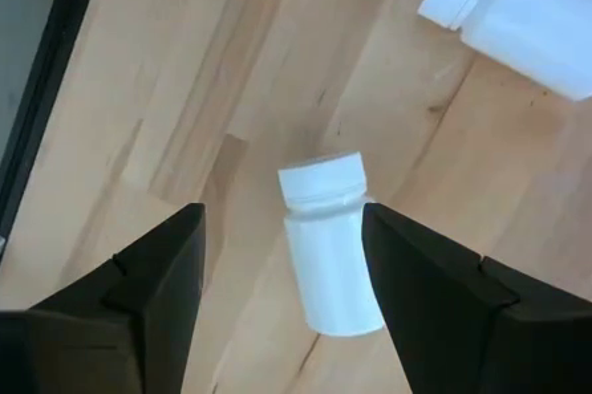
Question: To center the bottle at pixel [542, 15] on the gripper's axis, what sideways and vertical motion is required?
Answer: right: 3.5 inches, up: 1.9 inches

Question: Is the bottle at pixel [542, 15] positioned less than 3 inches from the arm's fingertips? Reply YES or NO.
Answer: NO

